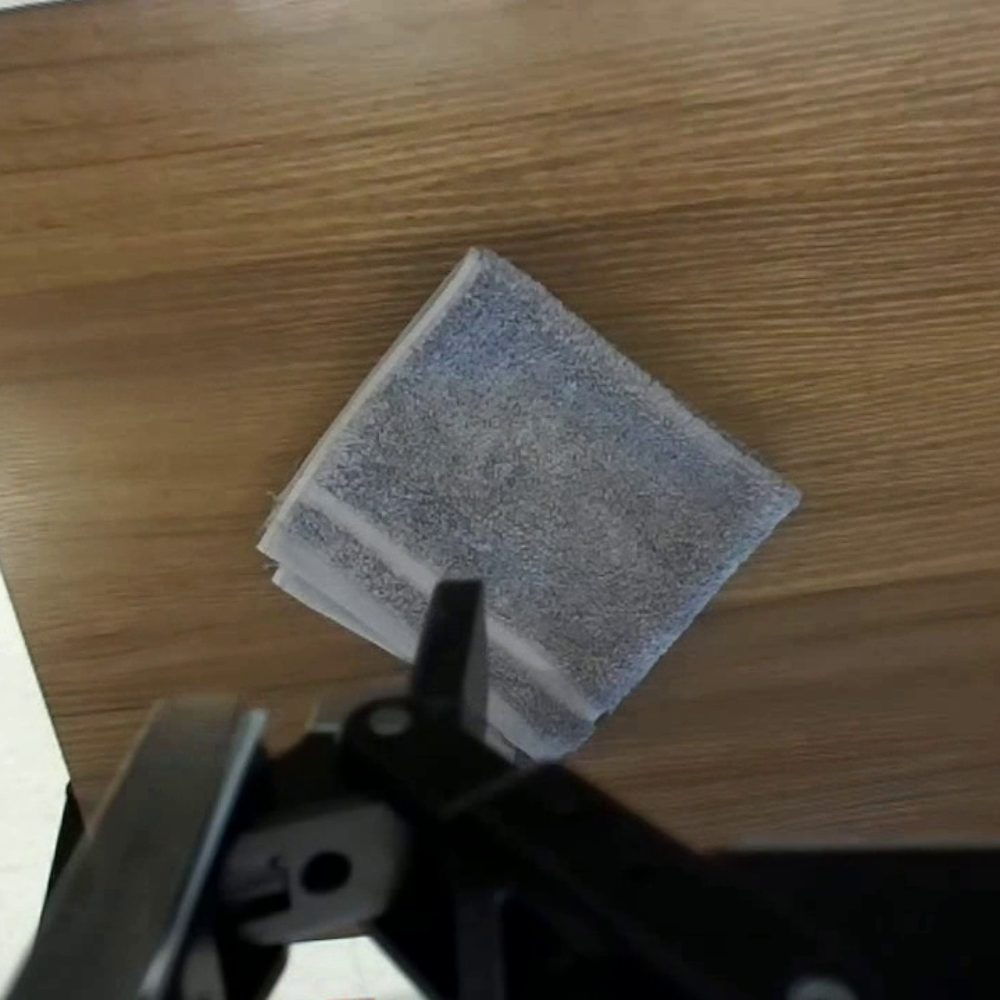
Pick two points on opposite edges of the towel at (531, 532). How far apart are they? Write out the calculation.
Real span ≈ 17.5 cm
Endpoints: (356, 392), (670, 644)
Span in the image = sqrt((670 - 356)^2 + (644 - 392)^2) = 403 px
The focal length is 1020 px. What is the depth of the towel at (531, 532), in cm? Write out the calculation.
Distance from the camera = focal length * real span / span in the image = 1020 * 17.5 / 403 = 44.3 cm
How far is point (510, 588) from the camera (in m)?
0.449
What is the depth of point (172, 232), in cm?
42.1
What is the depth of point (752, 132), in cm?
40.5
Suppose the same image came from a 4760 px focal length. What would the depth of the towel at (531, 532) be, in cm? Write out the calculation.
Distance from the camera = focal length * real span / span in the image = 4760 * 17.5 / 403 = 206.7 cm
